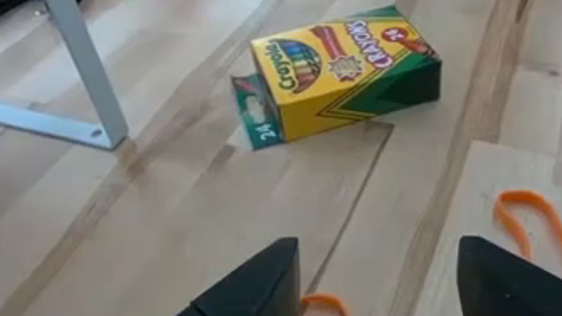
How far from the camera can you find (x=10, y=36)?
1.467 feet

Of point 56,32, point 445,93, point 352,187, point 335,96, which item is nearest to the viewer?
point 352,187

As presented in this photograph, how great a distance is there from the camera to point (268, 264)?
0.091 m

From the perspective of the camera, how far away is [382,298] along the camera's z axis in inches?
8.99

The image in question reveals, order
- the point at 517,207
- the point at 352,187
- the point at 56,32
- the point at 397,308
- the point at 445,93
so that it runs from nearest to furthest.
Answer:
the point at 397,308, the point at 517,207, the point at 352,187, the point at 445,93, the point at 56,32

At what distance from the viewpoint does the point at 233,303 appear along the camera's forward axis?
0.076 metres

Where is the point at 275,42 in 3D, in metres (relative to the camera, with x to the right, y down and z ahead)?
(-0.003, -0.070, 0.335)

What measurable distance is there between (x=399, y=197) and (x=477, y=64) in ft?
0.404

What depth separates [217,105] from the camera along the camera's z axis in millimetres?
343

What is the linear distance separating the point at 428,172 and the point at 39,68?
0.948ft

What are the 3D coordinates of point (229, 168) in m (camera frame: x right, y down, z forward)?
(-0.027, 0.006, 0.301)

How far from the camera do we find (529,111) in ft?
0.973

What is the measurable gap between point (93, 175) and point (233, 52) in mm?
131

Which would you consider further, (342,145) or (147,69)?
(147,69)

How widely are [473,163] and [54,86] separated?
28.0cm

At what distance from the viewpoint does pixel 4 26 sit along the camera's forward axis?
0.463m

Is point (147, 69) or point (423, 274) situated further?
point (147, 69)

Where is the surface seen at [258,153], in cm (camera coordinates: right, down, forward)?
(-1.2, -0.2, 30.7)

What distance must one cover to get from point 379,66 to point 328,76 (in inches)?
1.14

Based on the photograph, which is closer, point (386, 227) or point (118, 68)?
point (386, 227)

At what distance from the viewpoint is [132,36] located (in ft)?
1.385

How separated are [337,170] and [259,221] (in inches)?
1.96

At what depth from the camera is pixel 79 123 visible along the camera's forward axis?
1.137 ft
